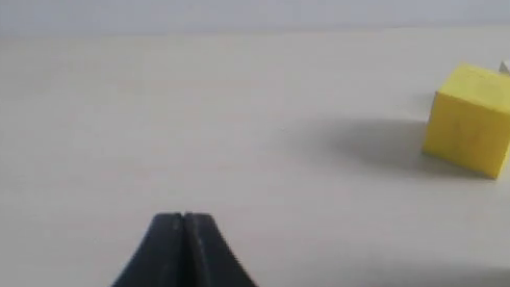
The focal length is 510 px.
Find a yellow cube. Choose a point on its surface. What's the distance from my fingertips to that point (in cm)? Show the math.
Where the fingertips would meet: pixel (189, 251), depth ≈ 12.0 cm
Yellow cube: pixel (472, 133), depth ≈ 40.7 cm
Ahead = object depth - fingertip depth = 40.7 - 12.0 = 28.7 cm
Right of the fingertips ≈ 22.6 cm
Down from the fingertips ≈ -1.7 cm
Straight-line distance = √(ahead² + right² + down²) = √(28.7² + 22.6² + (-1.7)²) = 36.6 cm
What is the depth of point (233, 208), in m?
0.39
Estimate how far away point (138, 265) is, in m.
0.09
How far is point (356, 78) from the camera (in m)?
0.55
